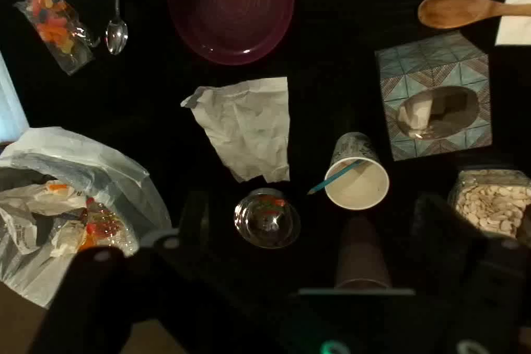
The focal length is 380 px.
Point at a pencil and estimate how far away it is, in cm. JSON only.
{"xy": [336, 176], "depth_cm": 55.2}
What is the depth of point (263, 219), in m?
0.71
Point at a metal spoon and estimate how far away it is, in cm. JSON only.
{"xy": [115, 36], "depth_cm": 61.5}
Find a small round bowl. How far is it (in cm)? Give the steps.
Position in the image: (259, 227)
Endpoints: (246, 196), (287, 245)
Apparent size = sqrt((287 - 246)**2 + (245 - 196)**2) = 64 px
Actual size ~ 11.8 cm
Distance from the camera = focal length * actual size / apparent size = 380 * 11.8 / 64 = 70.1 cm
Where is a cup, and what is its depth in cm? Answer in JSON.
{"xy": [352, 145], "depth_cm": 56.9}
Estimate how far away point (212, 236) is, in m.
0.81
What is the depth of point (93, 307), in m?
0.09
